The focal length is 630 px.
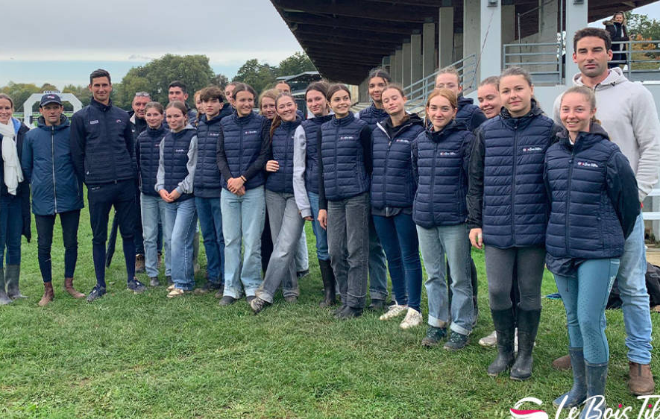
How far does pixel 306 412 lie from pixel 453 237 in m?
1.61

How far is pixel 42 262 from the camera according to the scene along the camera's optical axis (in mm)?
6107

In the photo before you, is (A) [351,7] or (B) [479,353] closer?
(B) [479,353]

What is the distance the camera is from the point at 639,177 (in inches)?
146

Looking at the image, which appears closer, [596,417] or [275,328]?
[596,417]

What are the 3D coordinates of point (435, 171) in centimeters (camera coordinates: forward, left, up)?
(435, -73, 26)

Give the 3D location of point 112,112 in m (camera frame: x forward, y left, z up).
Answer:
(6.21, 2.14, 0.96)

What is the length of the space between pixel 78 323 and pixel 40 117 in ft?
7.76

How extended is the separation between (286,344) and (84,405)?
1.51 m

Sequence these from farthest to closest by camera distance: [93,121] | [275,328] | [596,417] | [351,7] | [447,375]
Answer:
[351,7]
[93,121]
[275,328]
[447,375]
[596,417]

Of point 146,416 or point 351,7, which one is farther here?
point 351,7

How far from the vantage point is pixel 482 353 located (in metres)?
4.47

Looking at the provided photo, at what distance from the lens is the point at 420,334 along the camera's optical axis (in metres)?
4.85

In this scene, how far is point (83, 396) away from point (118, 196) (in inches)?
108

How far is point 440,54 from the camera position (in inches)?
696

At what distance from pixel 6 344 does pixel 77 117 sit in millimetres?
2244

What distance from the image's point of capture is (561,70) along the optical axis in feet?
41.1

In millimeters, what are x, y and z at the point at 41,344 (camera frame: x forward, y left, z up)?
(4833, 2213, -1038)

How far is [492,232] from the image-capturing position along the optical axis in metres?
3.86

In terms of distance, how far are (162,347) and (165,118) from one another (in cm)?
317

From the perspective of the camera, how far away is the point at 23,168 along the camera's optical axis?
19.8 feet

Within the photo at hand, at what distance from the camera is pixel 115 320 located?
545cm

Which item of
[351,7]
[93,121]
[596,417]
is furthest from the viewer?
[351,7]
